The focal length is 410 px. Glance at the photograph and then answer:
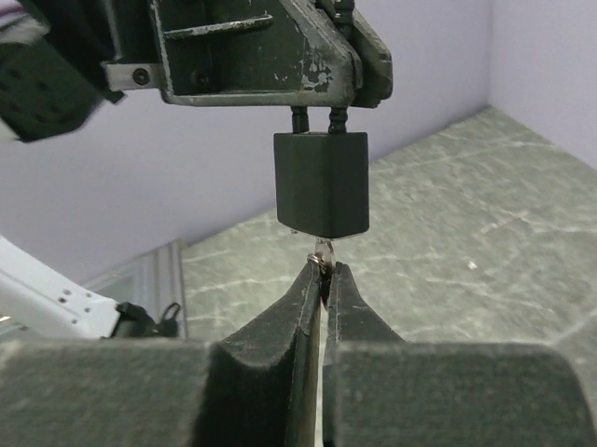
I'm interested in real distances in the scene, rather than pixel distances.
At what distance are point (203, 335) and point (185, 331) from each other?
0.04 metres

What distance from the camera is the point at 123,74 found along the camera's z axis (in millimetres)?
155

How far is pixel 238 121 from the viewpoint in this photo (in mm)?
720

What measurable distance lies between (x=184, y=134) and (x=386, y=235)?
383 millimetres

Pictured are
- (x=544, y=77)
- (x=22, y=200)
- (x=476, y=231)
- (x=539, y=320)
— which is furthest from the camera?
(x=22, y=200)

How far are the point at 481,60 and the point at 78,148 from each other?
0.75 m

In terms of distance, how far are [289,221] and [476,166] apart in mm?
663

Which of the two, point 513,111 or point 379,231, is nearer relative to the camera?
point 379,231

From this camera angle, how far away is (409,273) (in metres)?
0.59

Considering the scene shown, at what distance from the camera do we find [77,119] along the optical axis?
25.6 cm

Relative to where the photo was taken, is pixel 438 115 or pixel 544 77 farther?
pixel 438 115

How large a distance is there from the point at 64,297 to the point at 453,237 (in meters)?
0.52

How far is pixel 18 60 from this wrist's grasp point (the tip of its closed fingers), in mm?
205

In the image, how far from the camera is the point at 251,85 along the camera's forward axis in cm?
13.8

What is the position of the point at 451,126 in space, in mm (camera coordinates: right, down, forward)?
(318, -202, 806)

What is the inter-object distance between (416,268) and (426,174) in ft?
0.72

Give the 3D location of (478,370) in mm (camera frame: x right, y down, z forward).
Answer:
(14, 12, 31)

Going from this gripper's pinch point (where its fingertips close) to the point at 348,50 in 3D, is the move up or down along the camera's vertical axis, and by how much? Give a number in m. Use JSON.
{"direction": "up", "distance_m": 0.062}

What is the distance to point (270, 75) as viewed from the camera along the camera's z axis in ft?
0.42

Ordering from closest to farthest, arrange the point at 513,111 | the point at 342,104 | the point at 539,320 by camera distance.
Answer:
the point at 342,104
the point at 539,320
the point at 513,111

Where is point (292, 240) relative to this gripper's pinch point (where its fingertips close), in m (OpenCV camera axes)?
(-0.020, 0.013, 0.579)

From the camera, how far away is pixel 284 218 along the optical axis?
138mm

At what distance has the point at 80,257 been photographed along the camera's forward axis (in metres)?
0.80

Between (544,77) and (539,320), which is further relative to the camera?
(544,77)

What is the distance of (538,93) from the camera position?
0.68 metres

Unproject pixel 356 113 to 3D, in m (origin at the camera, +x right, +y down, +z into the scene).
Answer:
(0.113, -0.211, 0.766)

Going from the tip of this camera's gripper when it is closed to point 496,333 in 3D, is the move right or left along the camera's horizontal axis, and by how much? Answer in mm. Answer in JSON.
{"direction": "right", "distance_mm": 239}
